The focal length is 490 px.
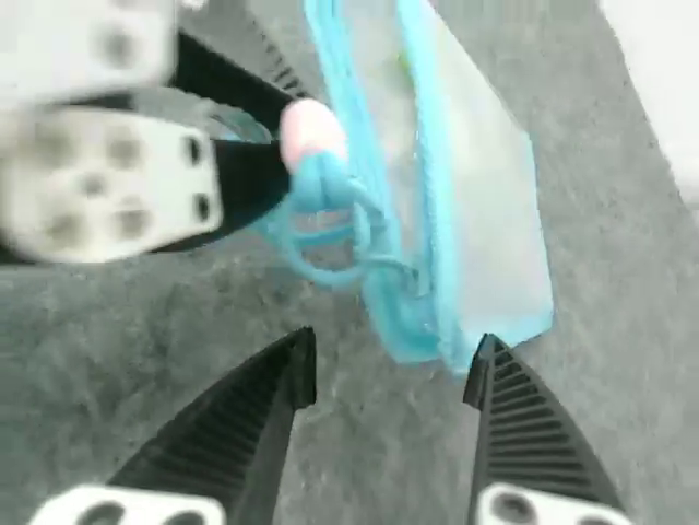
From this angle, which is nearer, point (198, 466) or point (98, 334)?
point (198, 466)

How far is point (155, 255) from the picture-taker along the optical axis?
0.217m

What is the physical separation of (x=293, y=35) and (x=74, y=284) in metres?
0.172

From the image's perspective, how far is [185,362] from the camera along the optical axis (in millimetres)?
211

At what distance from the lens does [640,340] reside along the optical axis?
0.326 metres

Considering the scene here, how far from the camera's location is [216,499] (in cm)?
7.8

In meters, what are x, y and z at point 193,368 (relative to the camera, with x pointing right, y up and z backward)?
(-0.071, -0.045, -0.211)

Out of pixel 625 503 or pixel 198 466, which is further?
pixel 625 503

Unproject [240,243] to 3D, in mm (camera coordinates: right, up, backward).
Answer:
(-56, 9, -232)

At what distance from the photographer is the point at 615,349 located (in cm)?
31.5

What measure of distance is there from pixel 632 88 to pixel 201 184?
39.8cm

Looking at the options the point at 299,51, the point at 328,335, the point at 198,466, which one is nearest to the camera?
the point at 198,466

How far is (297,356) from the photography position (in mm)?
120

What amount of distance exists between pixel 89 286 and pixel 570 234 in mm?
278

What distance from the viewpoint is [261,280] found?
232 millimetres

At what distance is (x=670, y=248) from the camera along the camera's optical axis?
0.361 metres

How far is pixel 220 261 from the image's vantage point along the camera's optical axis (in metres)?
0.227

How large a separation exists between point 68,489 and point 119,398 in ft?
0.117

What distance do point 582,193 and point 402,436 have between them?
211mm

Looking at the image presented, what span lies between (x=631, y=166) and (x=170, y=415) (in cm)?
35.0

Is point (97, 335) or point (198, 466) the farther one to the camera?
point (97, 335)

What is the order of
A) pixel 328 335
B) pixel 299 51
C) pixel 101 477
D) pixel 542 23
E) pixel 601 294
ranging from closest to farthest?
1. pixel 101 477
2. pixel 328 335
3. pixel 299 51
4. pixel 601 294
5. pixel 542 23

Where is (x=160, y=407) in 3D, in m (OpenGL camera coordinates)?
(-0.082, -0.059, -0.203)
